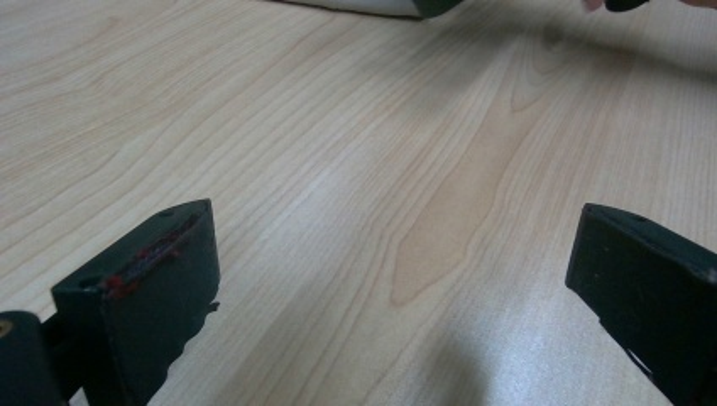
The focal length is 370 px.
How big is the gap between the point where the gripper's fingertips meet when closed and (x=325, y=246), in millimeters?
32

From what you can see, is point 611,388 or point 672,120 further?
point 672,120

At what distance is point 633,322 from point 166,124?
0.180 m

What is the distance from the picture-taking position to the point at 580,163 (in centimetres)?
17.4

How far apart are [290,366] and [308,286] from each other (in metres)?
0.026

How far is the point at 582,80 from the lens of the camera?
218mm

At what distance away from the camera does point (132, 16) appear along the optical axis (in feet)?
0.717

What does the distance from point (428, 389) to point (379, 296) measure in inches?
1.26

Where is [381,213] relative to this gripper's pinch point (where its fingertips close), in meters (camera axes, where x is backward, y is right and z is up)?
(-0.033, -0.001, 0.003)

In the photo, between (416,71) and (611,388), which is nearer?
(611,388)

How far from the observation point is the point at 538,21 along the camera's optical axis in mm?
259

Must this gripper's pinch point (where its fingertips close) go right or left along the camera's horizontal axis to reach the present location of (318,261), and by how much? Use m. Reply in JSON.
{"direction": "left", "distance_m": 0.024}

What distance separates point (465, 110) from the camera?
19.1cm

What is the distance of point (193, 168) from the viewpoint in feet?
0.500

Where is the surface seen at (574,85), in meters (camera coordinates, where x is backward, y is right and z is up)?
(-0.214, 0.126, 0.069)

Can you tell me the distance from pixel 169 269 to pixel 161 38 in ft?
0.631

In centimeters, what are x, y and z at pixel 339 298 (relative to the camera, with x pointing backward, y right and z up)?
(-12.4, -0.7, -3.2)

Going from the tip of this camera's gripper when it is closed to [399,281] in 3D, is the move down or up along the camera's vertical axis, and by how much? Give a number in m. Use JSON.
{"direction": "down", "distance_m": 0.020}

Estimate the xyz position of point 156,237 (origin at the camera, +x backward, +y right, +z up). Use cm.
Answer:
(-6.7, -3.7, -0.6)

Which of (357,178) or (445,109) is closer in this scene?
(357,178)

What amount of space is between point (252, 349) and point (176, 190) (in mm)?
72

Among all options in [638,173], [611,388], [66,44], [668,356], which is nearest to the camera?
[668,356]

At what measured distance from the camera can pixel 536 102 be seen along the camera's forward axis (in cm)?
20.0

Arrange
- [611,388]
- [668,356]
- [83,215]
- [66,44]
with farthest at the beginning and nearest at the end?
[66,44] > [83,215] > [611,388] > [668,356]

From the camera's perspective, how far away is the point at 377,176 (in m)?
0.158

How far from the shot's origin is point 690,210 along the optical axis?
16.2cm
